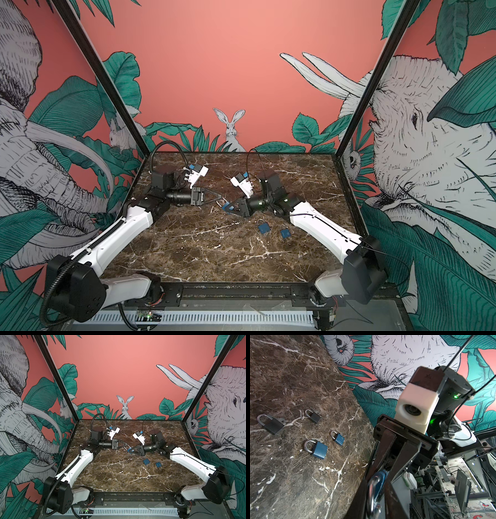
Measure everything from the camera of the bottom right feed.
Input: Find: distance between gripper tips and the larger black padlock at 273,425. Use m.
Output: The distance separating the larger black padlock at 273,425 from the fingertips is 0.310 metres.
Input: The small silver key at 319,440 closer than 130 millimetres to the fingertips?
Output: no
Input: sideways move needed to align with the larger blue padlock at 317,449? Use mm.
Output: Relative to the jaws, the side-to-side position of the larger blue padlock at 317,449 is 175 millimetres left.
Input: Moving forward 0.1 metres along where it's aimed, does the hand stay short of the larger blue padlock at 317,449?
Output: yes
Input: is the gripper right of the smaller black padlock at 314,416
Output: yes
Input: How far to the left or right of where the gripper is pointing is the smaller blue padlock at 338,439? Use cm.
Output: Laterally, the smaller blue padlock at 338,439 lies away from the gripper tips by 14.0 centimetres left.
